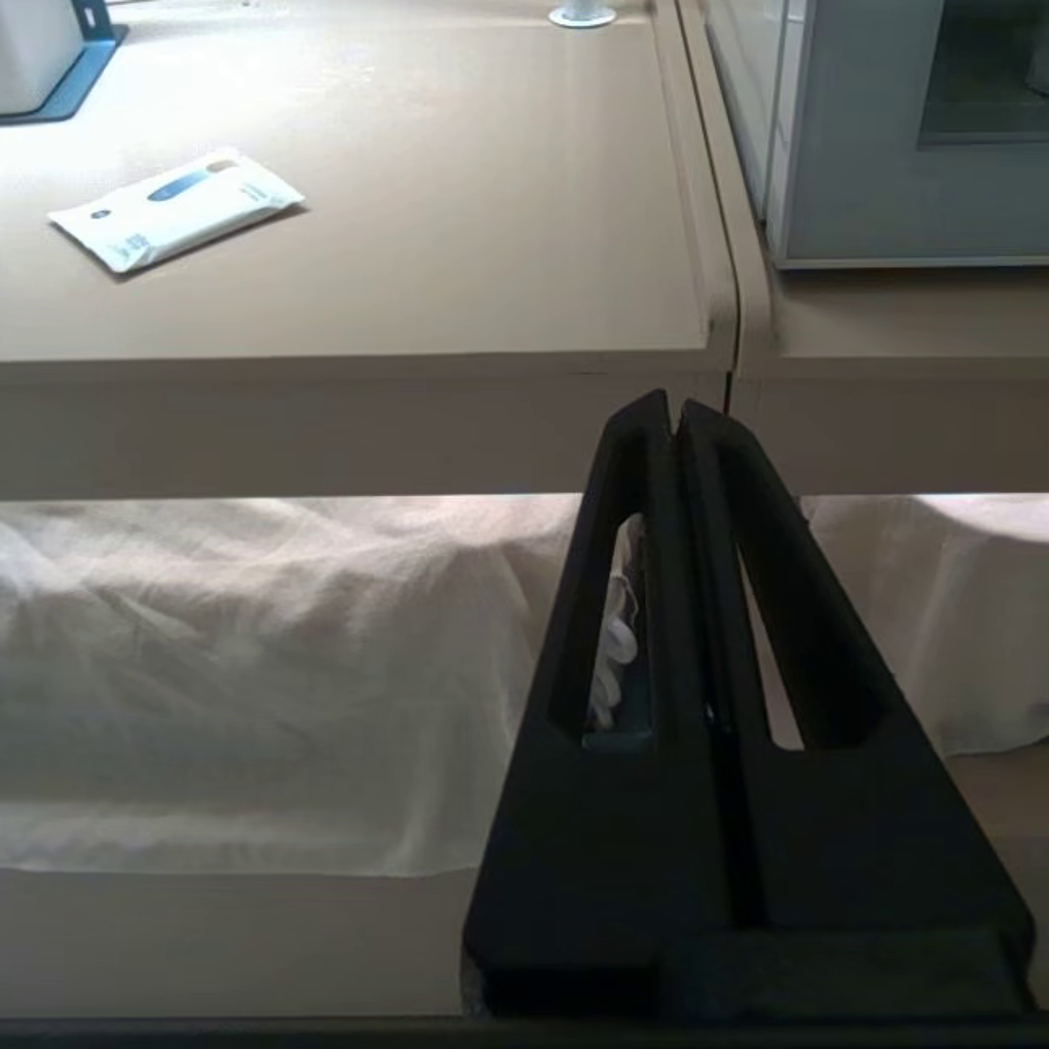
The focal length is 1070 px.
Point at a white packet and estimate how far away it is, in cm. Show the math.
Pixel: (218, 195)
Opposite edges: (85, 246), (272, 174)
Size in pixels = √((272 − 85)² + (246 − 174)²) = 200 px
Physical size ≈ 11.9 cm
Distance from the camera = focal length × physical size ÷ size in pixels = 1070 × 11.9 ÷ 200 = 63.7 cm
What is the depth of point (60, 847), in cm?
87.2
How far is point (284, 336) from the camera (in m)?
0.540
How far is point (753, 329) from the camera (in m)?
0.518
